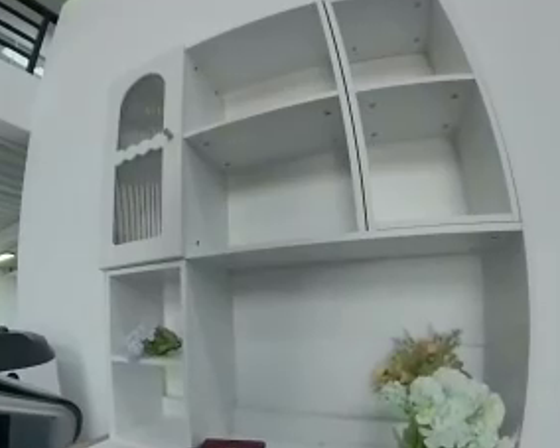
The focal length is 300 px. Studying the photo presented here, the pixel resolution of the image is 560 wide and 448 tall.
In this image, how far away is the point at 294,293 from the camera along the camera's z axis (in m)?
0.833

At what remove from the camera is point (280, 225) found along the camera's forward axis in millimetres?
891

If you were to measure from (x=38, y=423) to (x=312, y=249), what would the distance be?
0.594 m

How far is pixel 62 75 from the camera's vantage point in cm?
162.4

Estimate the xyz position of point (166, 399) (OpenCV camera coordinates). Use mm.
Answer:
(-376, 587, 838)

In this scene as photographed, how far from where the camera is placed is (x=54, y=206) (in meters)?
1.333

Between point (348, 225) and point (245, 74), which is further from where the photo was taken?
point (245, 74)

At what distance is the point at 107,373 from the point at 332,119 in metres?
0.897

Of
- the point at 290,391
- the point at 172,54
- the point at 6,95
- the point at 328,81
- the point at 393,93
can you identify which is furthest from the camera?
the point at 6,95

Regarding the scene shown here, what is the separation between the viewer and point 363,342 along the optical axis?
2.432 ft

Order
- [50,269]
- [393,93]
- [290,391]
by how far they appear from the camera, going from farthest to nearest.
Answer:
[50,269] > [290,391] > [393,93]

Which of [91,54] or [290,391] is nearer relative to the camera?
[290,391]

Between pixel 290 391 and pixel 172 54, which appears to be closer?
pixel 290 391

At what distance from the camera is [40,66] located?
1.889 meters

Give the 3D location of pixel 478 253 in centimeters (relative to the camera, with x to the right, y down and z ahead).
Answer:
(49.9, 5.0, 71.3)

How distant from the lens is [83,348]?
1044 millimetres

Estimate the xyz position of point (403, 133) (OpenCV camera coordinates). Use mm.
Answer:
(325, -246, 807)

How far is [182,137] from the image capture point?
2.500 feet

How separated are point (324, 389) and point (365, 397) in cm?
11.3

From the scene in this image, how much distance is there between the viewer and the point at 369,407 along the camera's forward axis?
0.684 metres

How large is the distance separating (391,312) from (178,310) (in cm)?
65.9

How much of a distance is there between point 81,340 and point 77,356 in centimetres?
8.5

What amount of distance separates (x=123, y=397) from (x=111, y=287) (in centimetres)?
33.3
